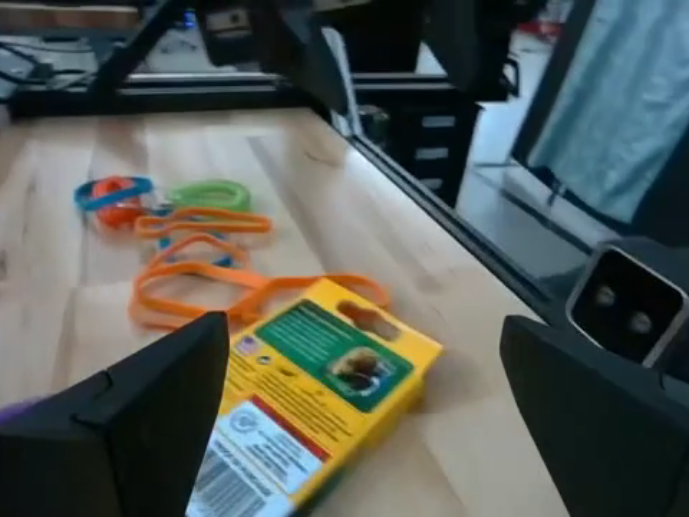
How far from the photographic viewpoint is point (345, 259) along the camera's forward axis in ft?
0.896

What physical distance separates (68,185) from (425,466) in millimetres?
307

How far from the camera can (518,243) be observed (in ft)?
6.798

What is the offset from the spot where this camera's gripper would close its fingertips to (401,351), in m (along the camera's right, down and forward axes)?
(0.018, 0.019, 0.087)

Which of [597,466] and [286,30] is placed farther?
[286,30]

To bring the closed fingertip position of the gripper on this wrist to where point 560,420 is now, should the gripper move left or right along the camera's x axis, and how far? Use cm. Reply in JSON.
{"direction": "right", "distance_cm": 3.4}

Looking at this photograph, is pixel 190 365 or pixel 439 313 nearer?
pixel 190 365

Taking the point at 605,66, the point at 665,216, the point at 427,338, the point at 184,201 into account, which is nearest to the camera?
the point at 427,338

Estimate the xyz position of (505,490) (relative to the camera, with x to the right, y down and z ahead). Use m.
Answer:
(0.055, 0.079, 0.159)

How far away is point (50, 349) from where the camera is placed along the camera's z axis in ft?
0.635

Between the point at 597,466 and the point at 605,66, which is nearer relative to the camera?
the point at 597,466

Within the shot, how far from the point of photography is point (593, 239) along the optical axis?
2120 mm

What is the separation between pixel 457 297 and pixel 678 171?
2.043 meters

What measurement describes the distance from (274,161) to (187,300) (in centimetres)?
19.7

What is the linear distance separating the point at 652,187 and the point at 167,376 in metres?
2.289

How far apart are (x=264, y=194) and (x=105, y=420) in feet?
0.945

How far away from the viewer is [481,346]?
8.65 inches

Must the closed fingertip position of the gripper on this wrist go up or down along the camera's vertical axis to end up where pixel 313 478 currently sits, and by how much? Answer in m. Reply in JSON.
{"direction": "down", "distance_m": 0.050}

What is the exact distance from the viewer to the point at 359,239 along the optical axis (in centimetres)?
29.4

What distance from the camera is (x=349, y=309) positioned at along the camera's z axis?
0.221 metres

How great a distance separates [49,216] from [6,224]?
24 millimetres

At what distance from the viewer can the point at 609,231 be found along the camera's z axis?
213.0 cm

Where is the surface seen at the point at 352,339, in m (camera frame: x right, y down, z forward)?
(0.003, 0.035, 0.201)

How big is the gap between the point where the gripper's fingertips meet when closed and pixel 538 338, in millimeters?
37

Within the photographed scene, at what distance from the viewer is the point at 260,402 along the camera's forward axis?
0.170 metres

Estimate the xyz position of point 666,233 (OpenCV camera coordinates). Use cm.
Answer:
(128.6, -10.0, 189.9)

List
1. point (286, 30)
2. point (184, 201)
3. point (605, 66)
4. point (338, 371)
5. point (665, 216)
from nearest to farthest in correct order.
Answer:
point (338, 371)
point (286, 30)
point (184, 201)
point (665, 216)
point (605, 66)
